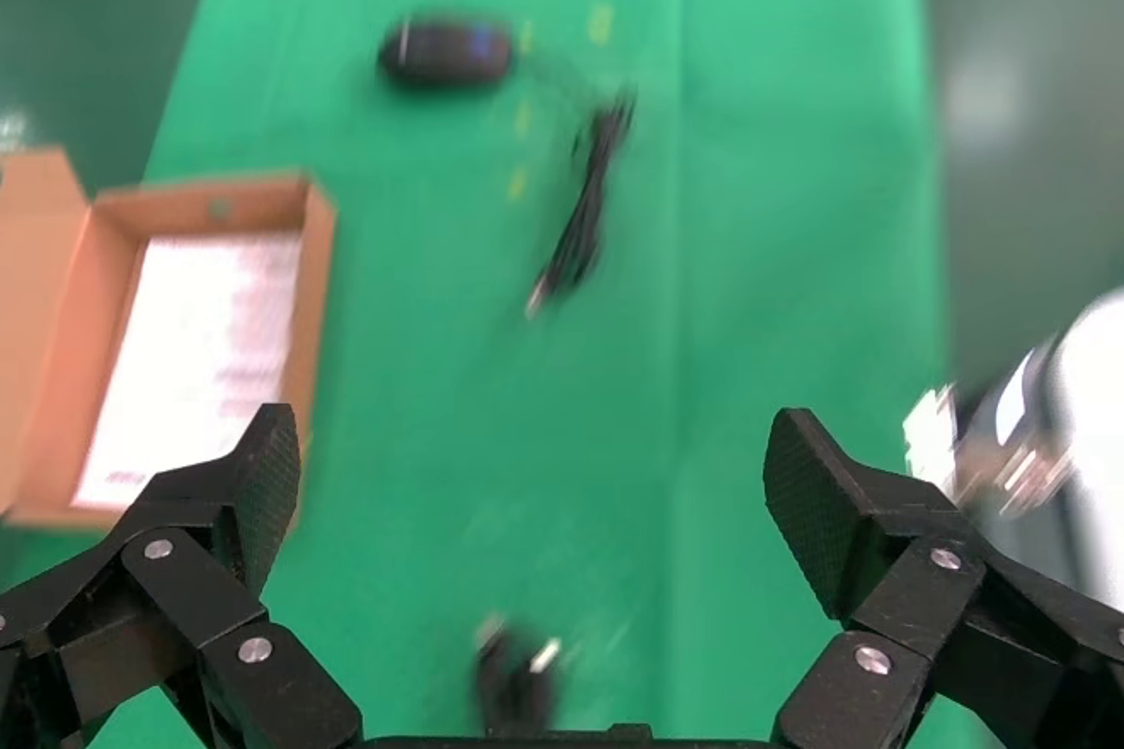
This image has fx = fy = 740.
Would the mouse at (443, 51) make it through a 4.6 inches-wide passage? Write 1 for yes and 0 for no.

1

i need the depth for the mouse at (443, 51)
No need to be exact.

21 inches

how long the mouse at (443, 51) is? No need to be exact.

4 inches

